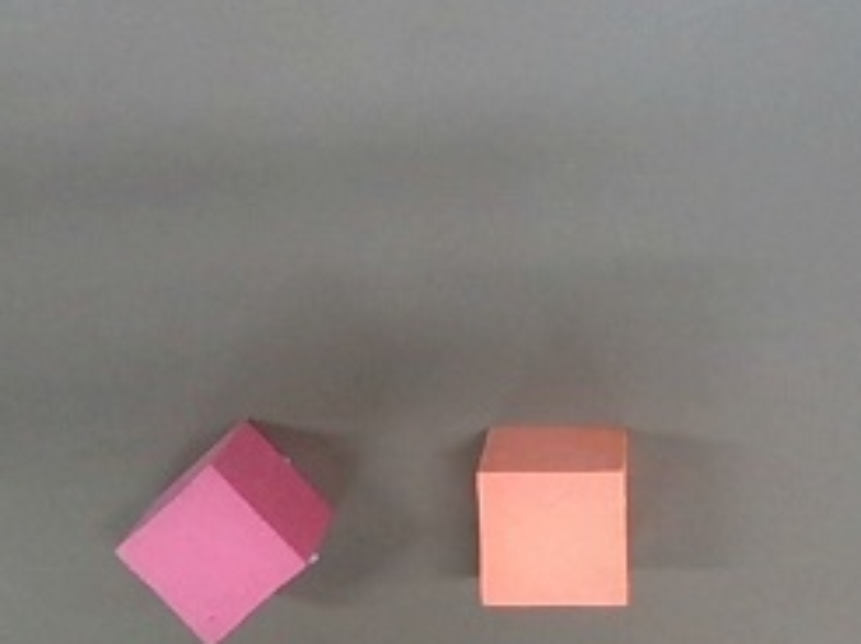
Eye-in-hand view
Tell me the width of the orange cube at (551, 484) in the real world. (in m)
Just about 0.059 meters.
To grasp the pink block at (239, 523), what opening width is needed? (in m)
Close to 0.075 meters.
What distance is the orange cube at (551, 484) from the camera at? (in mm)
Depth: 558 millimeters.
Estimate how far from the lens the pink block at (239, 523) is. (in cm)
Its depth is about 56.3 centimeters.
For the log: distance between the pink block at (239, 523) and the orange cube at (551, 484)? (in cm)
About 13.1 centimeters.
